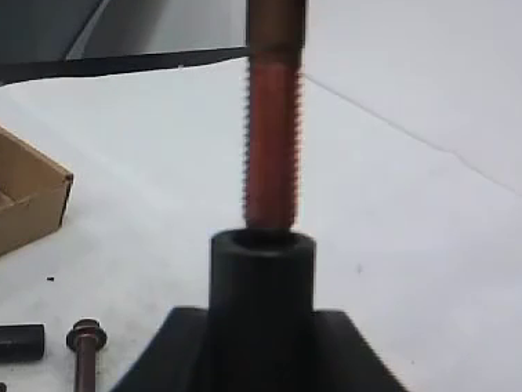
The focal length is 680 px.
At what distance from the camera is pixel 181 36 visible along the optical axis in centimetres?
94.8

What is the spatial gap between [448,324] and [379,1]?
41.2cm

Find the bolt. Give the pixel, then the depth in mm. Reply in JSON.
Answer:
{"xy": [272, 136], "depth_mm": 106}

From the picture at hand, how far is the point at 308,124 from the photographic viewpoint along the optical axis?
2.291 feet

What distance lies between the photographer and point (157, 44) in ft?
3.22

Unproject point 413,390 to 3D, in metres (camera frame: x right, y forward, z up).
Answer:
(0.087, 0.395, -0.110)

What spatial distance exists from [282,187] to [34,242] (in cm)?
33.9

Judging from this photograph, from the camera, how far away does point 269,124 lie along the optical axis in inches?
4.13

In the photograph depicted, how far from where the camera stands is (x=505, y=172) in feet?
2.30

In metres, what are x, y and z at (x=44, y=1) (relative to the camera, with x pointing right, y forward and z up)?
(-0.287, 0.898, 0.258)

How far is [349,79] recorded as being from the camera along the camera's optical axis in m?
0.79

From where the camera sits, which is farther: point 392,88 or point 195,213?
point 392,88

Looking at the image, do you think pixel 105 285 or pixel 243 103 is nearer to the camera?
pixel 105 285

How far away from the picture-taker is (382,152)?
0.69 m

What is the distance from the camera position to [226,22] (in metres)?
0.89

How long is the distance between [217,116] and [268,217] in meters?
0.55

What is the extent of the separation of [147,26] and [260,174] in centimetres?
92.7

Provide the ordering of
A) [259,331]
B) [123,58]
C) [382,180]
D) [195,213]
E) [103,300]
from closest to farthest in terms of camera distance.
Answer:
1. [259,331]
2. [103,300]
3. [195,213]
4. [382,180]
5. [123,58]
